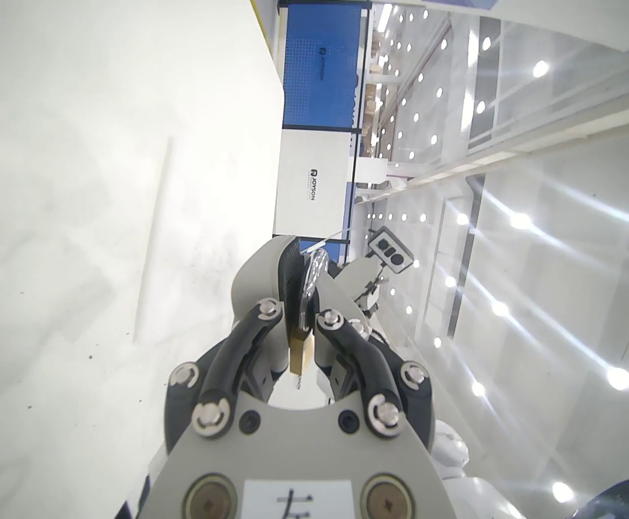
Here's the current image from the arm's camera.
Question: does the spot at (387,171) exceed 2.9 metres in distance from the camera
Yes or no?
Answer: Yes

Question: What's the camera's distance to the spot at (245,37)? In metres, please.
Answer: Approx. 0.34 metres

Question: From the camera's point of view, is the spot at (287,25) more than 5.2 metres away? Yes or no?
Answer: No

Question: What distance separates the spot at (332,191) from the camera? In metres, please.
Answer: Approx. 3.12 metres

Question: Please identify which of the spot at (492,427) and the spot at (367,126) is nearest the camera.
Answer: The spot at (492,427)

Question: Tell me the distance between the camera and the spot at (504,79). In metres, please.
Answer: Approx. 4.88 metres

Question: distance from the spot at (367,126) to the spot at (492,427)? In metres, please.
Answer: Approx. 9.14 metres

